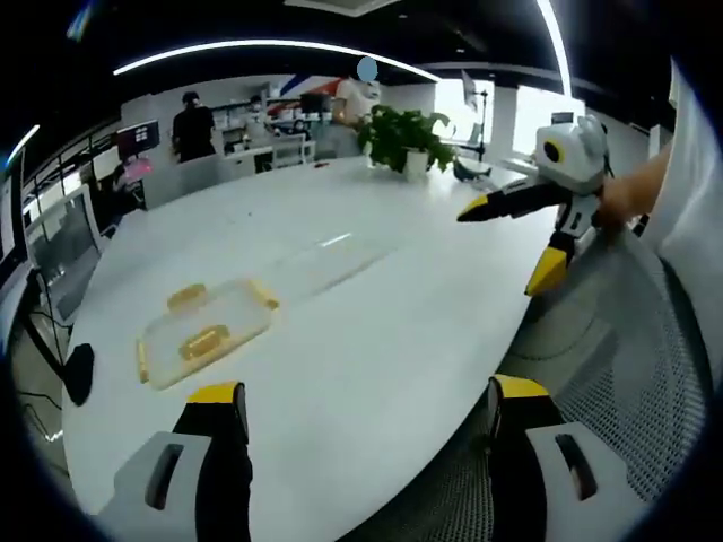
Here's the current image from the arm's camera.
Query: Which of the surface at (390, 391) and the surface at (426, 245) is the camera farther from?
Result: The surface at (426, 245)
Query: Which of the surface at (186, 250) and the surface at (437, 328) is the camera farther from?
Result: The surface at (186, 250)
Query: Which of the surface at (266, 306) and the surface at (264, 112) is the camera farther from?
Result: The surface at (264, 112)
